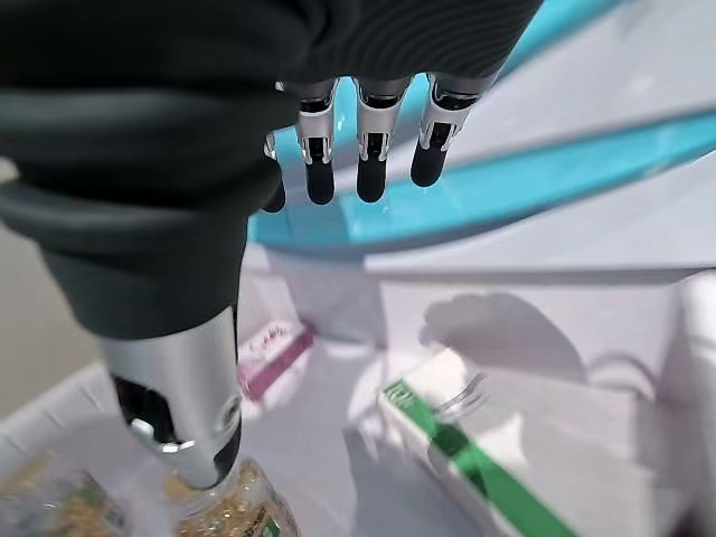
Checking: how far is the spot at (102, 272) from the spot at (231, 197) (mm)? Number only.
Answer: 23
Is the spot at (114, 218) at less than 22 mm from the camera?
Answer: no
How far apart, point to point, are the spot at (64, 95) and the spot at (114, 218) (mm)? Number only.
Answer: 16
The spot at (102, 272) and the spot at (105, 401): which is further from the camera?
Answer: spot at (105, 401)
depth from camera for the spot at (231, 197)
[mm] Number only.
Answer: 56
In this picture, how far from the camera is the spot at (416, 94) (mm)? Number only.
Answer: 200
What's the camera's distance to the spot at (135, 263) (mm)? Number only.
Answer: 54
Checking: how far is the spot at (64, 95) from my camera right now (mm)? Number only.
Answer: 40
